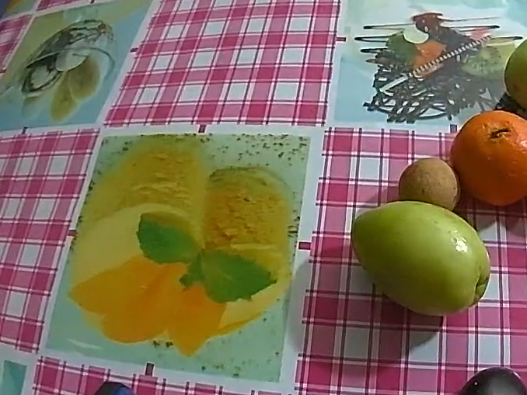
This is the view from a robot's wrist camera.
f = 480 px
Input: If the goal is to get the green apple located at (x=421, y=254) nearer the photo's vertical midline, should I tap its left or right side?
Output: right
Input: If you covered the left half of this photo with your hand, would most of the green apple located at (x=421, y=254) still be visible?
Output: yes
